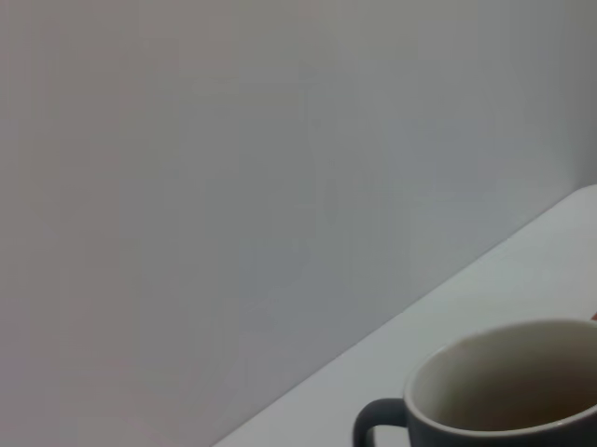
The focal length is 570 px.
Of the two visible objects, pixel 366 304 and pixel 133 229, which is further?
pixel 366 304

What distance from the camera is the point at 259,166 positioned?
471mm

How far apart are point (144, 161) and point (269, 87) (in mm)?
127

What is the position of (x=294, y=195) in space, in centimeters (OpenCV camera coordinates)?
(0.2, -2.7, 49.3)

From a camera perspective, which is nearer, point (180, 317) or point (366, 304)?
point (180, 317)

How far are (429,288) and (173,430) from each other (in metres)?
0.310

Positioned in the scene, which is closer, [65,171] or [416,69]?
[65,171]

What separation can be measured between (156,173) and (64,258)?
0.087 meters

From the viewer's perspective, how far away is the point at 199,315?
1.461 feet

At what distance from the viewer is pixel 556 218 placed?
71.3cm

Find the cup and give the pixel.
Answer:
(504,391)

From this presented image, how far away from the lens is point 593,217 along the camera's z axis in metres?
0.682

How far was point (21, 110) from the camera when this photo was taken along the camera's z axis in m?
0.362

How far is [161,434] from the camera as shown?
430 mm

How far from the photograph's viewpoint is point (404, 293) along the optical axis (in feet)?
1.932

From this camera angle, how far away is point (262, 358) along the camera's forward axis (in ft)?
1.594

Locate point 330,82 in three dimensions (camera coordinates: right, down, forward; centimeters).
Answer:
(3.4, -12.9, 51.1)

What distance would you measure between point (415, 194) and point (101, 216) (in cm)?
32.5
